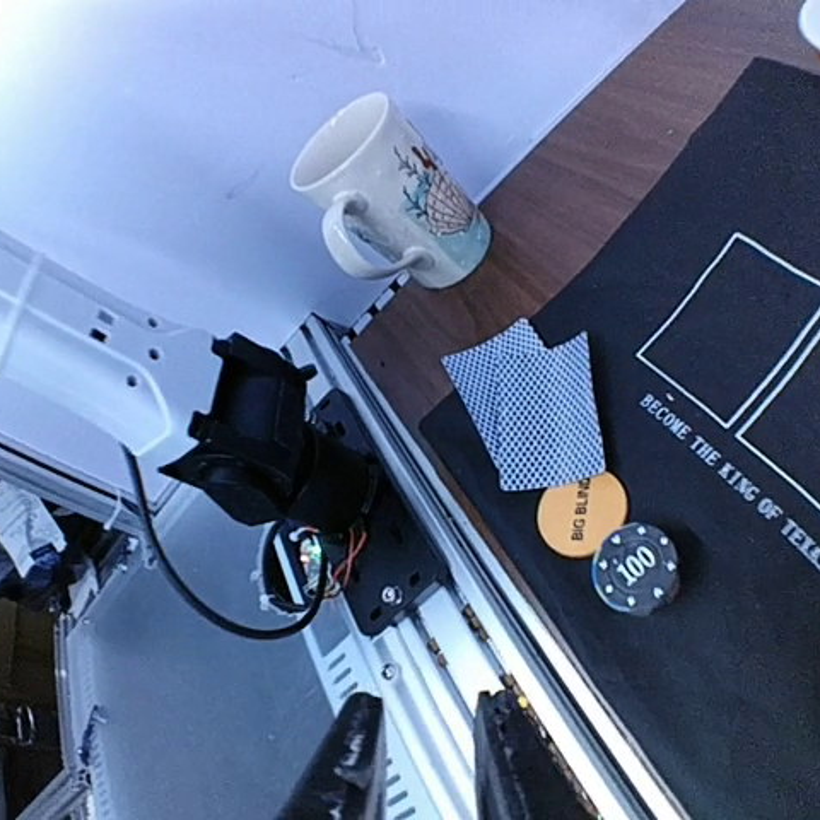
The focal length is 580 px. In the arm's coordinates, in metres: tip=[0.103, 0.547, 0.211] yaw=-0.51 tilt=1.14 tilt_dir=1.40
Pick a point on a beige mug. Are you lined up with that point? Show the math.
Beige mug: at (383, 188)
Going straight down, the gripper lands at: (678, 723)
Error right in the picture ≈ -0.078 m
Error up in the picture ≈ 0.316 m
Picture right, in the arm's axes = (cos(yaw), sin(yaw)) = (cos(-0.51), sin(-0.51)) = (0.873, -0.488)
Picture up, in the arm's axes = (-sin(yaw), cos(yaw)) = (0.488, 0.873)
Move = error right × picture right + error up × picture up = -0.078 × (0.873, -0.488) + 0.316 × (0.488, 0.873) = (0.086, 0.314) m
New position = tip + move = (0.103, 0.547) + (0.086, 0.314) = (0.189, 0.861) m
Length of the move = √(0.086² + 0.314²) = 0.326 m
Lined up (within 0.02 m)? 0.326 ≥ 0.02, so no
